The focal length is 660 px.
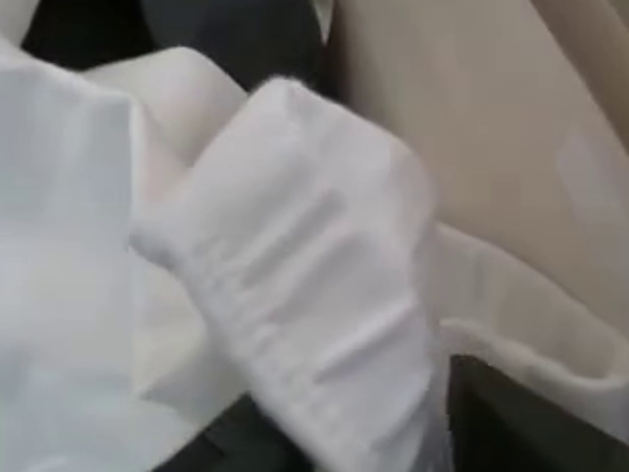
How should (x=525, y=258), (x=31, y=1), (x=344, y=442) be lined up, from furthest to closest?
(x=31, y=1), (x=525, y=258), (x=344, y=442)

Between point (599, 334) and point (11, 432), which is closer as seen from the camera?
point (599, 334)

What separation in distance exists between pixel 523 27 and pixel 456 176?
0.132ft

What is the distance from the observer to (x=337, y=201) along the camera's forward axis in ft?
0.310

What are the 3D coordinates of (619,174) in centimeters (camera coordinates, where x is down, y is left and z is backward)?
(-0.8, -4.0, -8.5)

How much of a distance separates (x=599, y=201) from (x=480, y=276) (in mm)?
27

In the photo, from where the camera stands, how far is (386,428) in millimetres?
85

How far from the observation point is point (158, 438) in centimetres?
12.1

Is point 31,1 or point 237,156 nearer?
point 237,156

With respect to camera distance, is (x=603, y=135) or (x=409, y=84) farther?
(x=409, y=84)

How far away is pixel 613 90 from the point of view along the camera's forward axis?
8.5 cm

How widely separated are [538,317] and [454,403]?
0.82 inches

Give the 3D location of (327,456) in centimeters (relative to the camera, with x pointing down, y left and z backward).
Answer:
(2.7, -0.2, -7.9)

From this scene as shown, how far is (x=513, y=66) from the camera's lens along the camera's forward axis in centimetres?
10.7

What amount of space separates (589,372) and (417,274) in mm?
29

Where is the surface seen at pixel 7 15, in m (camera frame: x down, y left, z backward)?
(-0.052, 0.072, -0.159)

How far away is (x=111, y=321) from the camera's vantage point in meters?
0.129

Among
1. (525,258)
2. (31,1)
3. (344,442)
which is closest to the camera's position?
(344,442)

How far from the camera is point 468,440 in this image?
90mm

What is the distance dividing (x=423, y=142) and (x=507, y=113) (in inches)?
1.44

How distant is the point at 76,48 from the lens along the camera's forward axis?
7.05 inches

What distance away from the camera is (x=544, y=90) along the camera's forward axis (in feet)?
0.328
